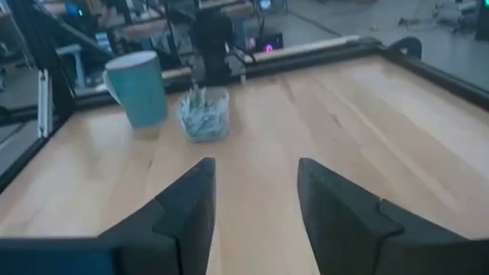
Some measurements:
Tell me how wide the cup is. Answer: 10 cm
Sanity check: how long is the cup really? Answer: 14 cm
From where this photo was taken, how far away is the cup? Answer: 56 cm
